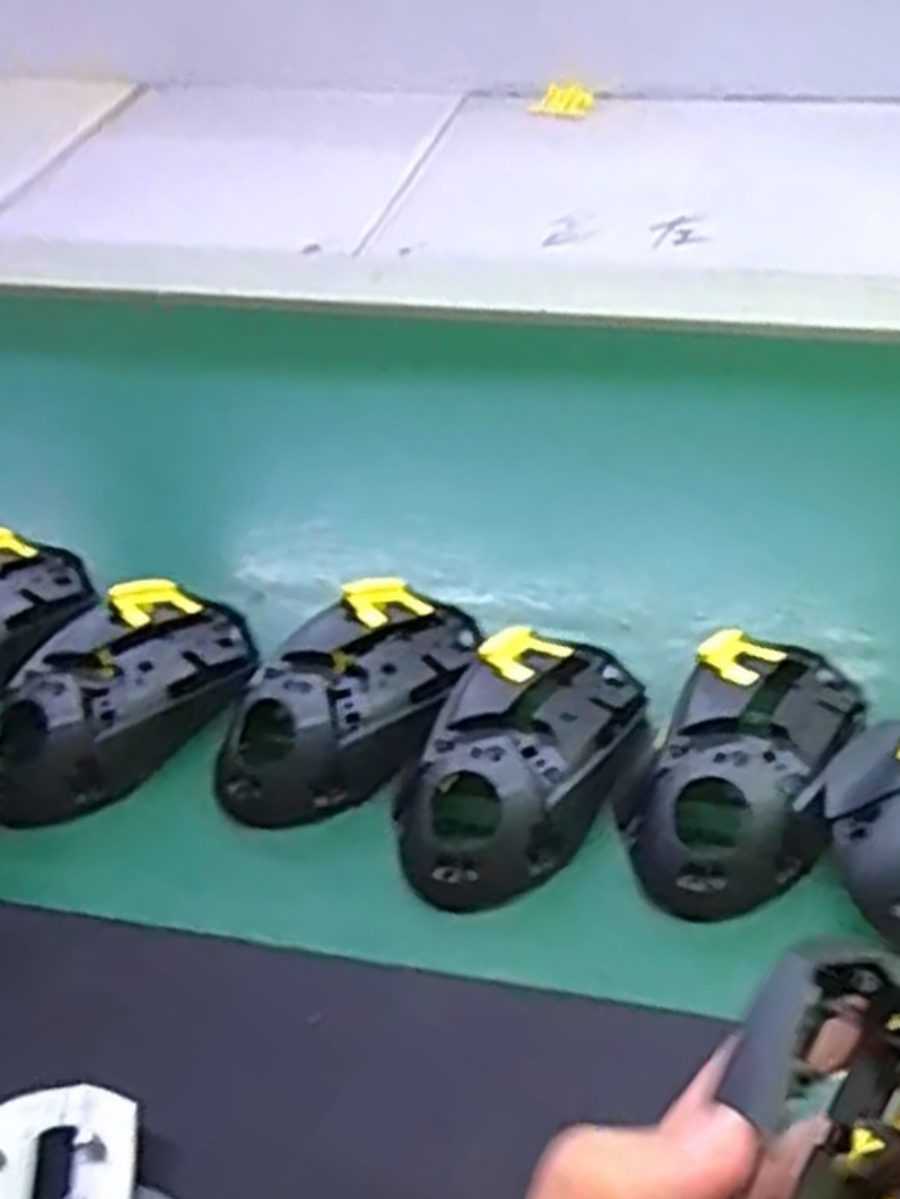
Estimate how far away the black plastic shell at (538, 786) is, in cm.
44.6
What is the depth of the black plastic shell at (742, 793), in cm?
43.3
